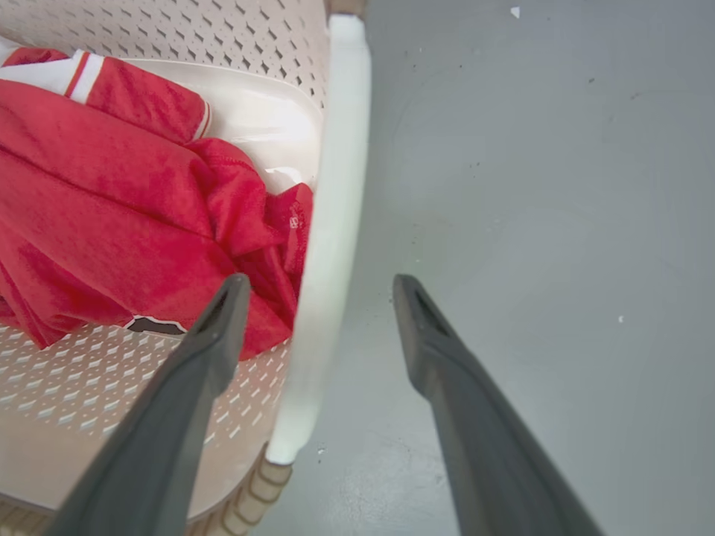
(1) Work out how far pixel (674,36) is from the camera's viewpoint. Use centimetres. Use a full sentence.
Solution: Pixel (674,36) sits 25.4 centimetres from the camera.
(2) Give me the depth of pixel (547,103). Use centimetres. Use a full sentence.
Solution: Along the camera's viewing axis, pixel (547,103) is 26.0 centimetres out.
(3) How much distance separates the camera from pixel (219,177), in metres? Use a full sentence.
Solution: Looking through the camera, pixel (219,177) is about 0.238 metres away.
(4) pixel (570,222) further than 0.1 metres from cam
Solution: yes
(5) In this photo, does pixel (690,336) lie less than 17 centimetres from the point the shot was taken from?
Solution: no
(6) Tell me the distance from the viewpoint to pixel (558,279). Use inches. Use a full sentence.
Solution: The z-distance from the camera to pixel (558,279) is 10.5 inches.
